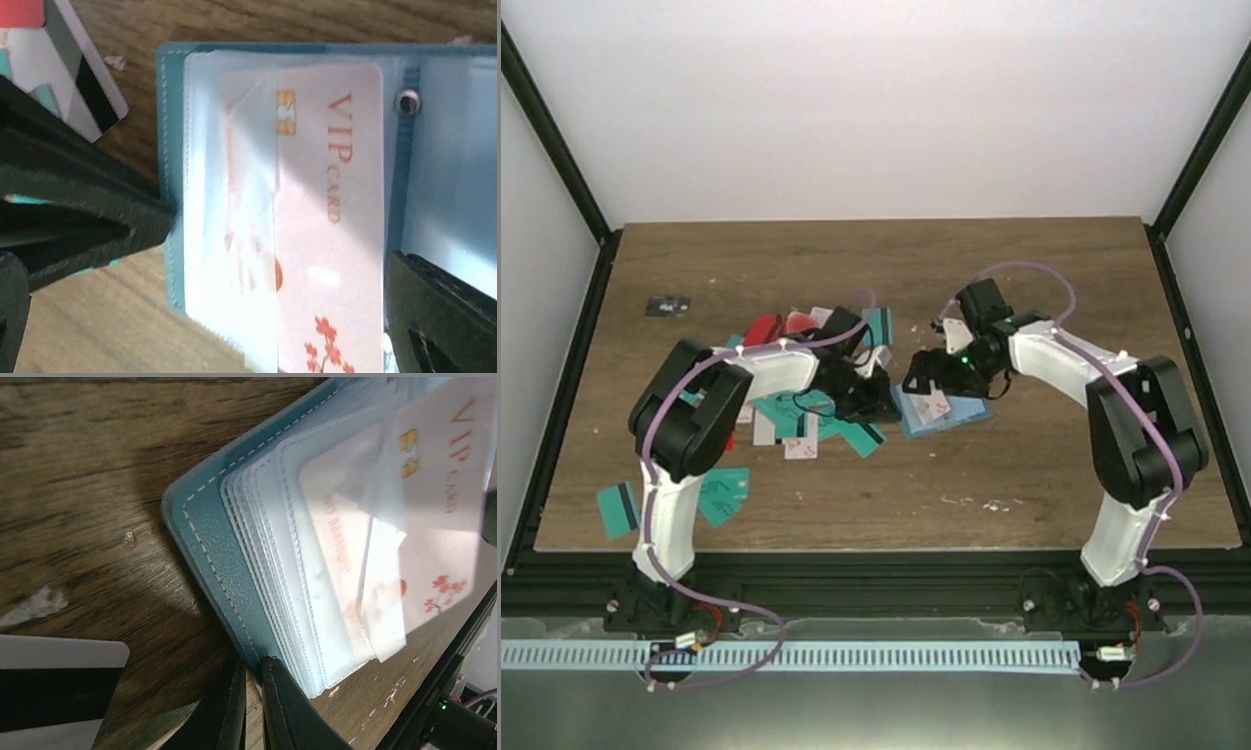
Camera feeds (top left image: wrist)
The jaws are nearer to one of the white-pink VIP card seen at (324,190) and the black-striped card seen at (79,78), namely the white-pink VIP card.
